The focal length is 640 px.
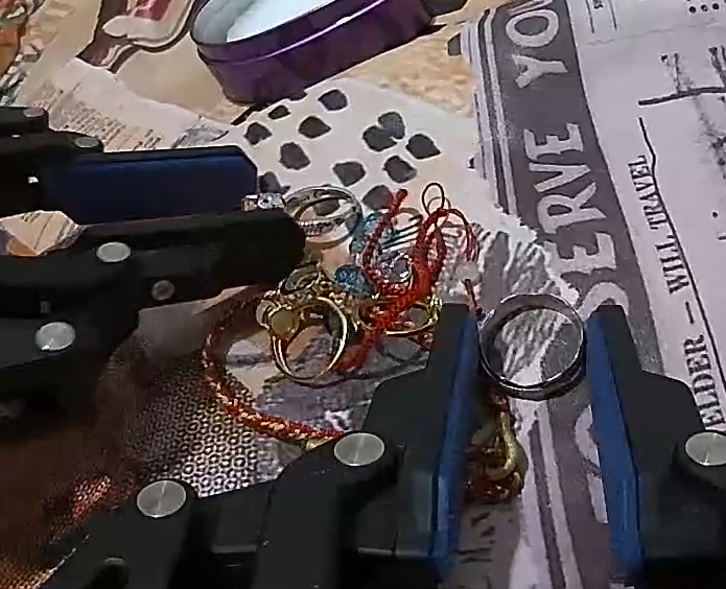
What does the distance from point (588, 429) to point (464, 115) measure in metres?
0.098

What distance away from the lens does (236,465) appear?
128 mm

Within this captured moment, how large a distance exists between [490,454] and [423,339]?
3.0 cm

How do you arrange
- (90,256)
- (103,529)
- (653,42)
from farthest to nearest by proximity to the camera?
(653,42) → (90,256) → (103,529)

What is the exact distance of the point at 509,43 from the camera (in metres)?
0.175

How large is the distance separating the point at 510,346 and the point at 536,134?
0.068 m

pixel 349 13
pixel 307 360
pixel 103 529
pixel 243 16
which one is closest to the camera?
pixel 103 529

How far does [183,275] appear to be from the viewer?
0.134 m

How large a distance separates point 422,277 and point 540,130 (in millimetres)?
58

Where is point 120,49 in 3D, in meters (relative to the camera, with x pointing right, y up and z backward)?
(-0.138, 0.123, -0.318)

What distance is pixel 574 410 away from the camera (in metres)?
0.117

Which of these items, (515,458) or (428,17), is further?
(428,17)

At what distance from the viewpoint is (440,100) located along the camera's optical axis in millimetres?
178

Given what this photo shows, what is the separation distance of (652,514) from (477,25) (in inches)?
6.23

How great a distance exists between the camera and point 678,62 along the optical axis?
163 millimetres

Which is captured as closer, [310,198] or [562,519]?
[562,519]

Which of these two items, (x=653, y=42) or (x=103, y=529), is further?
(x=653, y=42)

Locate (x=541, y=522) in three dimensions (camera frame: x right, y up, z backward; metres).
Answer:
(0.028, -0.040, -0.104)

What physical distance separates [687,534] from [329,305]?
9.6 centimetres

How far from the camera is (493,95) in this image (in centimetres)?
17.3

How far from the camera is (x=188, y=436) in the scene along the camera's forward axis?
0.446 feet

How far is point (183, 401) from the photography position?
143 millimetres

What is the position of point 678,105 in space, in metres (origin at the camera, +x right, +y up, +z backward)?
(0.086, 0.051, -0.156)
